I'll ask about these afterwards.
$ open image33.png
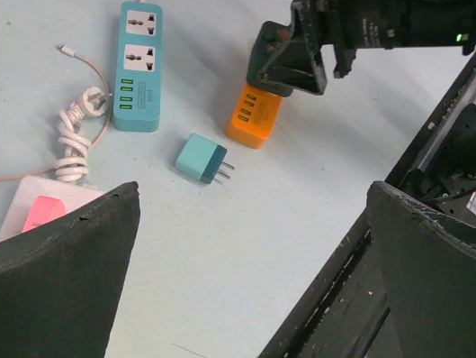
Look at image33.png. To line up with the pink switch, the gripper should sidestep left.
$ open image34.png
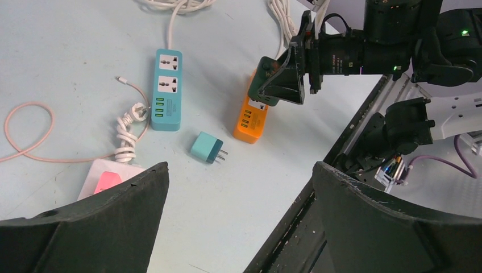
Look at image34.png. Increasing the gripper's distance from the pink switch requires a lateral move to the right.
